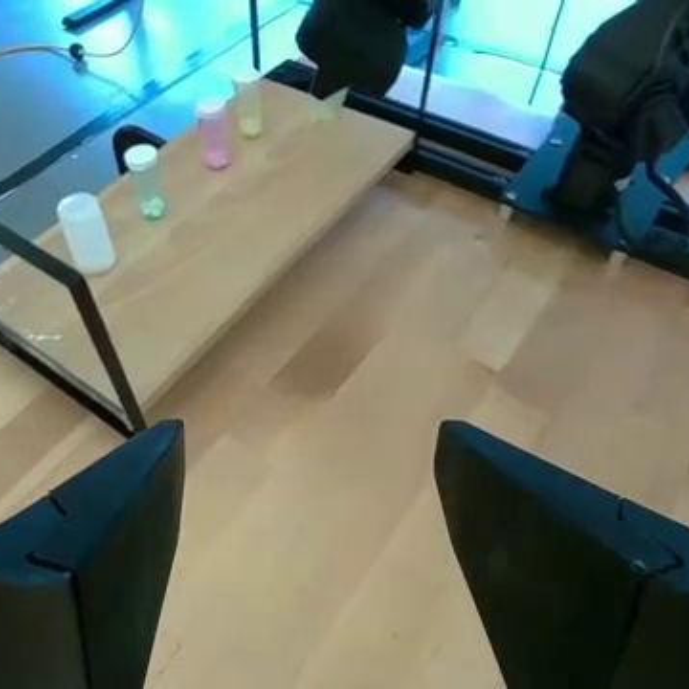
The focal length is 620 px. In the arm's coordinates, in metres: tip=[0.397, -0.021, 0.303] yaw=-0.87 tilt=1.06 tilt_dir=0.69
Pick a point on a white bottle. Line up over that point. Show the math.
White bottle: pixel (87, 236)
Spot straight below the gripper: below the image
Error right in the image ≈ -0.137 m
Error up in the image ≈ 0.325 m
Image right, in the arm's axes = (cos(yaw), sin(yaw)) = (cos(-0.87), sin(-0.87)) = (0.645, -0.764)
Image up, in the arm's axes = (-sin(yaw), cos(yaw)) = (0.764, 0.645)
Move = error right * image right + error up * image up = -0.137 * (0.645, -0.764) + 0.325 * (0.764, 0.645) = (0.160, 0.314) m
Target = tip + move = (0.397, -0.021) + (0.160, 0.314) = (0.557, 0.293) m
Distance to move = sqrt(0.160^2 + 0.314^2) = 0.352 m
Lined up before moving (within 0.02 m)? 0.352 >= 0.02, so no
